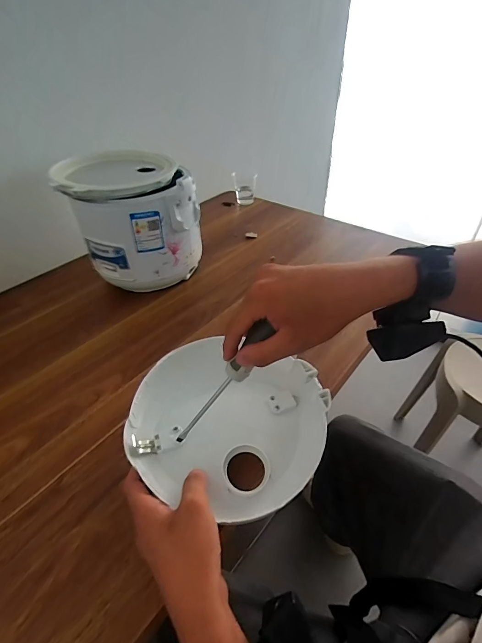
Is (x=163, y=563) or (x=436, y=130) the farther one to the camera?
(x=436, y=130)

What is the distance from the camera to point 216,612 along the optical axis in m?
0.23

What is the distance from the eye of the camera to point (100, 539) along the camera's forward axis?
0.32 meters

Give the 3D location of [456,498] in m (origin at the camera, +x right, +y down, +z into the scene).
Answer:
(0.303, 0.249, 0.464)

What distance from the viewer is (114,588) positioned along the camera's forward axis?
290mm

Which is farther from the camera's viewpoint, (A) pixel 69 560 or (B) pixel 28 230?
(B) pixel 28 230

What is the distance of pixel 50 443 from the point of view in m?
0.40

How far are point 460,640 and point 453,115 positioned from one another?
3.189 feet

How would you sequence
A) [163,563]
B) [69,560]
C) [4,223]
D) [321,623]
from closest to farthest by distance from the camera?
[163,563]
[69,560]
[321,623]
[4,223]

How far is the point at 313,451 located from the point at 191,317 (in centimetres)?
30.5

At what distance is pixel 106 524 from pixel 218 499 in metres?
0.12

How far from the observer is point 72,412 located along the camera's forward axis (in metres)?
0.43

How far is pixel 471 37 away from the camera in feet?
1.75

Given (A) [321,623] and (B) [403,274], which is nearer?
(B) [403,274]

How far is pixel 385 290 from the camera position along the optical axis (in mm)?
250

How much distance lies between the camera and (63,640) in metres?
0.27

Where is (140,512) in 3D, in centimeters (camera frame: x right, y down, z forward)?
(-8.6, 16.4, 28.3)

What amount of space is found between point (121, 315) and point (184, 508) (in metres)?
0.38

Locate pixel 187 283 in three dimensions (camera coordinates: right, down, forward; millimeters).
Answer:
(-103, -73, 636)

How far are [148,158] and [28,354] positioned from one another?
0.40 metres

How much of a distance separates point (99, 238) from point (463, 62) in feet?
2.39

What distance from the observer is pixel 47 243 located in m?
0.68

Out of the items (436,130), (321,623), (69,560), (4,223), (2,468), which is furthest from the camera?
(436,130)
